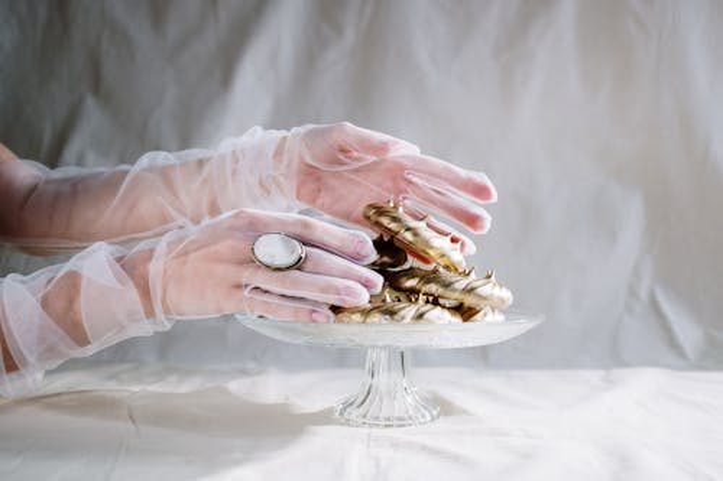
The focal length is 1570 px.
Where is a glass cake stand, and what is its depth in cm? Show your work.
Pixel: (394, 360)
Edge pixels: (246, 325), (541, 319)
Apparent size = √((541 - 246)² + (325 - 319)²) = 295 px
True size ≈ 23.8 cm
Distance = focal length × true size / apparent size = 1570 × 23.8 / 295 = 126.7 cm
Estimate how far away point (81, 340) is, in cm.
127.3
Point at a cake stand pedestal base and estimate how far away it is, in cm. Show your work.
Pixel: (388, 395)
Edge pixels: (339, 403), (438, 405)
Apparent size = √((438 - 339)² + (405 - 403)²) = 99 px
True size ≈ 8.1 cm
Distance = focal length × true size / apparent size = 1570 × 8.1 / 99 = 128.5 cm
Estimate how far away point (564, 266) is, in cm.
167.4
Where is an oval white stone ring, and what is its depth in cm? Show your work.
Pixel: (278, 252)
Edge pixels: (252, 249), (305, 254)
Apparent size = √((305 - 252)² + (254 - 249)²) = 53 px
True size ≈ 4.1 cm
Distance = focal length × true size / apparent size = 1570 × 4.1 / 53 = 121.5 cm
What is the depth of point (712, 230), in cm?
166.4
